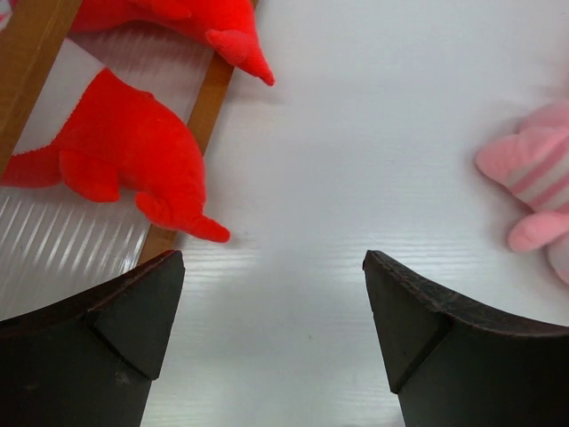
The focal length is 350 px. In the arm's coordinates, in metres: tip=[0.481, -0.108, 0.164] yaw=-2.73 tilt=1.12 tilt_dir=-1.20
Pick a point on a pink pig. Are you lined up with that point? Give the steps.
Pink pig: at (526, 160)
Where the gripper would land, going straight down: (265, 276)
Gap right in the picture ~ 0.203 m
Gap up in the picture ~ 0.086 m
Picture right, in the arm's axes = (cos(yaw), sin(yaw)) = (cos(-2.73), sin(-2.73)) = (-0.916, -0.400)
Picture up, in the arm's axes = (-sin(yaw), cos(yaw)) = (0.400, -0.916)
Move = gap right * picture right + gap up * picture up = 0.203 * (-0.916, -0.400) + 0.086 * (0.400, -0.916) = (-0.152, -0.160) m
Goal = tip + move = (0.481, -0.108) + (-0.152, -0.160) = (0.329, -0.268) m
Distance to move = sqrt((-0.152)**2 + (-0.160)**2) = 0.221 m
Lined up (within 0.02 m)? 0.221 >= 0.02, so no
